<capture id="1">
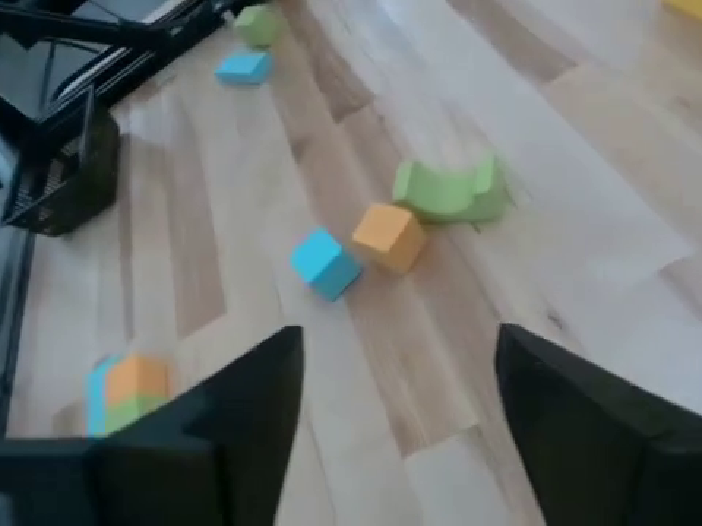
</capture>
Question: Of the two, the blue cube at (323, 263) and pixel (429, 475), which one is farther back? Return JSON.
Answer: {"answer": "blue cube at (323, 263)"}

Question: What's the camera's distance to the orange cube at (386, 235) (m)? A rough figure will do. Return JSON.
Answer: {"answer_m": 0.27}

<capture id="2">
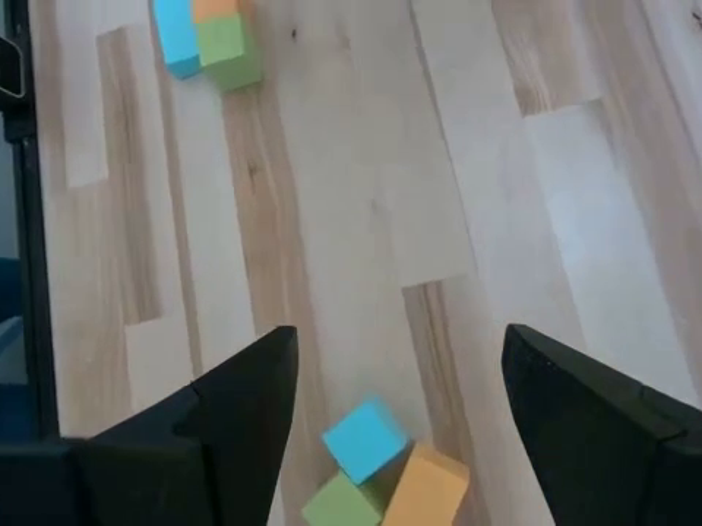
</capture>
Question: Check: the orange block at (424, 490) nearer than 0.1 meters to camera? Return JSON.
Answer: {"answer": false}

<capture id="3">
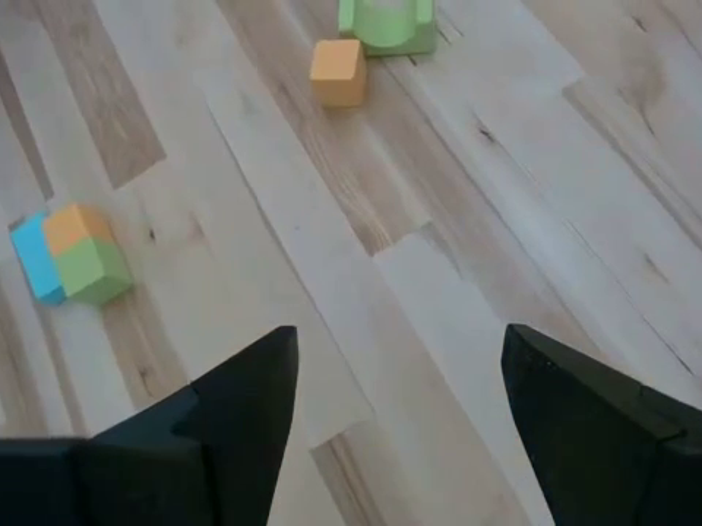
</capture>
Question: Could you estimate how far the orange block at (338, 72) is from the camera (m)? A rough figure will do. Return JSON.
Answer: {"answer_m": 0.29}

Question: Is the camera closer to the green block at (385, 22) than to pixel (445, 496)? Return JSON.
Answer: {"answer": false}

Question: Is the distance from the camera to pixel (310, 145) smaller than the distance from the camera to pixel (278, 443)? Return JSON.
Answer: {"answer": false}

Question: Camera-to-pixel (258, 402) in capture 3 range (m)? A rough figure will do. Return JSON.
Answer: {"answer_m": 0.08}

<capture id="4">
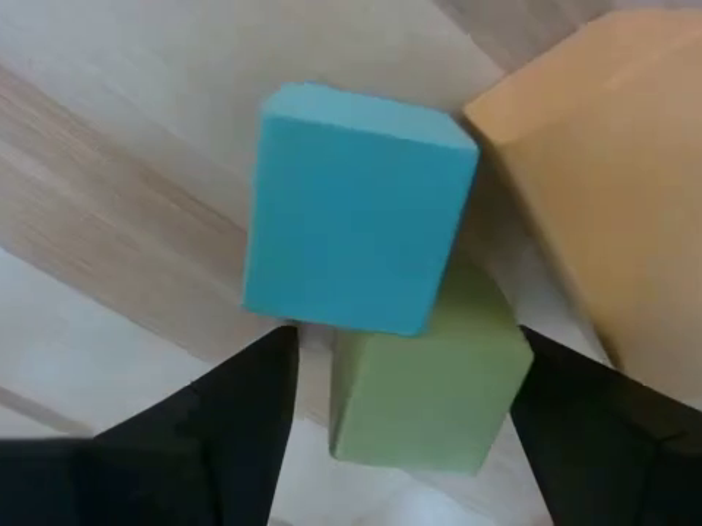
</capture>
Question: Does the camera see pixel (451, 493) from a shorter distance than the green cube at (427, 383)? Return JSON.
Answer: {"answer": false}

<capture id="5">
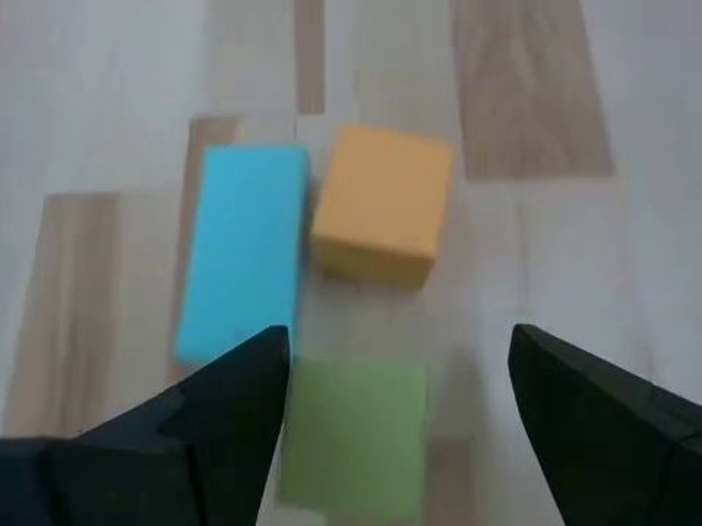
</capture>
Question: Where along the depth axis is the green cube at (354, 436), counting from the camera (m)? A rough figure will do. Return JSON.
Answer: {"answer_m": 0.10}

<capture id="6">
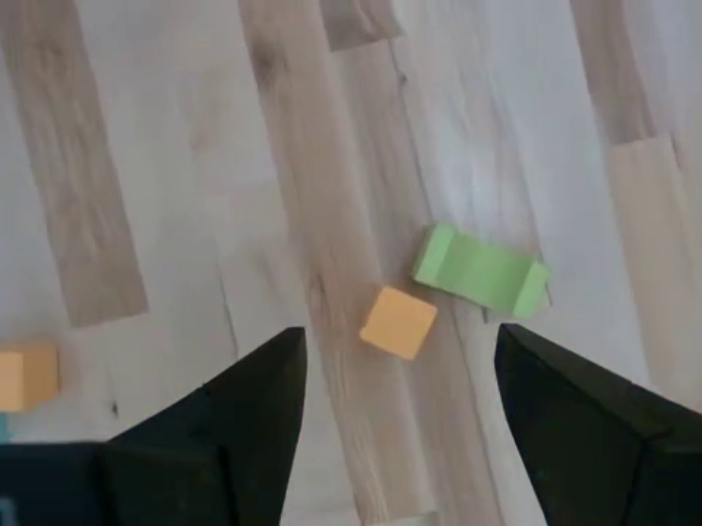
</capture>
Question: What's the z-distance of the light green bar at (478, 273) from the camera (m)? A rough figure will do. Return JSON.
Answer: {"answer_m": 0.25}

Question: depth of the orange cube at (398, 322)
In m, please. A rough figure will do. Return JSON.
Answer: {"answer_m": 0.23}

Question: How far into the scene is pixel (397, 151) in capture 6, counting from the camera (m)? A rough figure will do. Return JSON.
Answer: {"answer_m": 0.26}

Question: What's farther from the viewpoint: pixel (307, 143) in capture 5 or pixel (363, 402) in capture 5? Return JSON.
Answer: {"answer": "pixel (307, 143) in capture 5"}

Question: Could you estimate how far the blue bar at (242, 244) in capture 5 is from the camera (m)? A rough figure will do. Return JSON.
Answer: {"answer_m": 0.12}

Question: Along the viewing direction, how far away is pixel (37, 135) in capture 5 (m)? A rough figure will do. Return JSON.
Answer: {"answer_m": 0.16}

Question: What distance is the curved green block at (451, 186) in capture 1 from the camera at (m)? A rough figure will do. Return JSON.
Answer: {"answer_m": 0.29}

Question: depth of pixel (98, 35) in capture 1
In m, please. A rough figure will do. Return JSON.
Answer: {"answer_m": 0.55}

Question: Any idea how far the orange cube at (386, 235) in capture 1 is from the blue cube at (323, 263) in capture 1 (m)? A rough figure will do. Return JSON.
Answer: {"answer_m": 0.04}

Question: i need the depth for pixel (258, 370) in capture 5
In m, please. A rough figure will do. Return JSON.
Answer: {"answer_m": 0.08}

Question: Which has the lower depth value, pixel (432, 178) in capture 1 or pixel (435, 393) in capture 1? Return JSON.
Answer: {"answer": "pixel (435, 393) in capture 1"}

